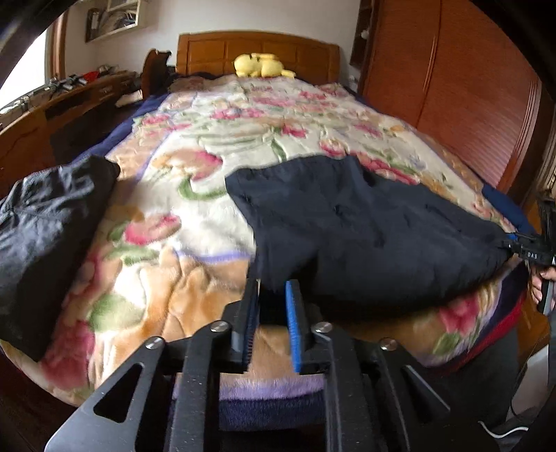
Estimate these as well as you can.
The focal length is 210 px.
- depth from camera for the blanket seen at (195, 194)
Options: 62.2 cm | 31.7 cm
- 31.7 cm
- depth from camera for the surface at (330, 192)
Options: 267.3 cm | 29.2 cm | 61.0 cm | 127.7 cm
- 29.2 cm
- depth from camera for the surface at (319, 144)
Options: 29.7 cm | 93.3 cm | 52.6 cm | 16.7 cm
- 52.6 cm
